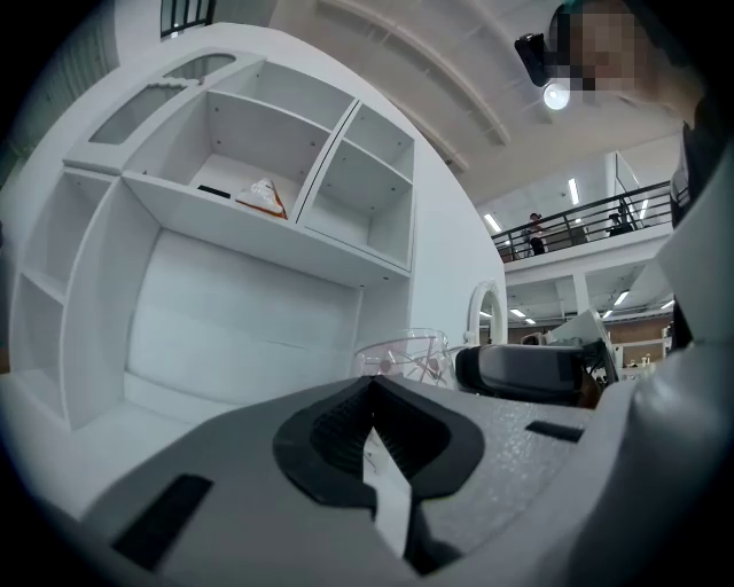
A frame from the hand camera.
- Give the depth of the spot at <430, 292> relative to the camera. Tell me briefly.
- I'd estimate 84 cm.
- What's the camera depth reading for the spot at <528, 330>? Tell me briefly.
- That's 516 cm.
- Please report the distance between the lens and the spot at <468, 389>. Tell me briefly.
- Depth: 9 cm.
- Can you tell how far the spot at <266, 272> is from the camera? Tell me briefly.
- 47 cm or so.
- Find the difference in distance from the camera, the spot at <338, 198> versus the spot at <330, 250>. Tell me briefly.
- About 26 cm.
